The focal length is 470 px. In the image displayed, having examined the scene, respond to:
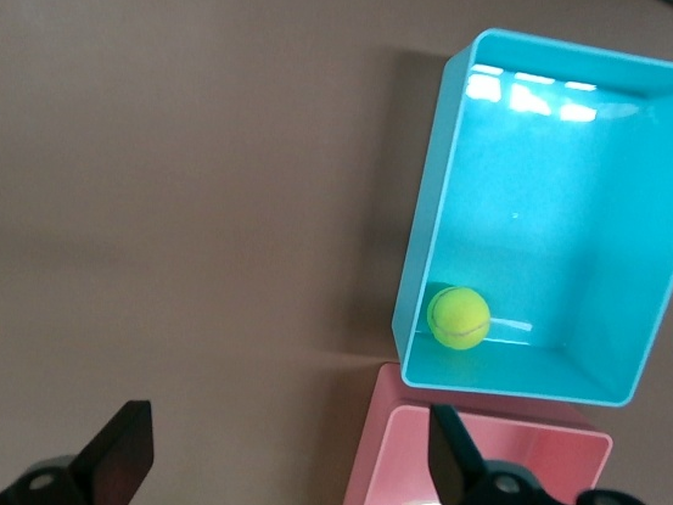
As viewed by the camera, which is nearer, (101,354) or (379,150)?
(379,150)

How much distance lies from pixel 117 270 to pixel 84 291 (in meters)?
0.046

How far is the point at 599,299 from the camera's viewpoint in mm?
524

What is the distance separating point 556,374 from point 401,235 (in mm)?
225

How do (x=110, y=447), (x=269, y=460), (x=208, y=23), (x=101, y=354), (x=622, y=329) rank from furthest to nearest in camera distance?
1. (x=269, y=460)
2. (x=101, y=354)
3. (x=622, y=329)
4. (x=208, y=23)
5. (x=110, y=447)

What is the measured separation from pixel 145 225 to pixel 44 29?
20.9 centimetres

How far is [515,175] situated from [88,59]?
1.488 ft

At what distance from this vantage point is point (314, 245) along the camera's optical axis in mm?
517

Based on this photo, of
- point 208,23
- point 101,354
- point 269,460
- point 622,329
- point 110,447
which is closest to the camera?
point 110,447

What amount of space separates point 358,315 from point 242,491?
10.99 inches

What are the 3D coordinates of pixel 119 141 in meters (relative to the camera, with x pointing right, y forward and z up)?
(-0.221, 0.471, 0.113)

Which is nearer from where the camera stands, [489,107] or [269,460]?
[489,107]

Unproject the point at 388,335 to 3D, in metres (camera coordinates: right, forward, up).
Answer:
(0.061, 0.555, -0.096)

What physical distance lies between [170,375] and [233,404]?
0.081 m

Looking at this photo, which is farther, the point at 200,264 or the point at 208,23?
the point at 200,264

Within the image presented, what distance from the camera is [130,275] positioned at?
0.513m

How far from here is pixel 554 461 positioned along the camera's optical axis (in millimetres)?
573

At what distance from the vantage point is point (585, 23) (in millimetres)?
476

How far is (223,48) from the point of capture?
451 millimetres

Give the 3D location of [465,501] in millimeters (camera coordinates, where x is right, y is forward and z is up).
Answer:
(28, 103, -54)

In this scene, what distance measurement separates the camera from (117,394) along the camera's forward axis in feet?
1.812

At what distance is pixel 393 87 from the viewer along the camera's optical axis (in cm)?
47.3

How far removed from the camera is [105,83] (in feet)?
1.490
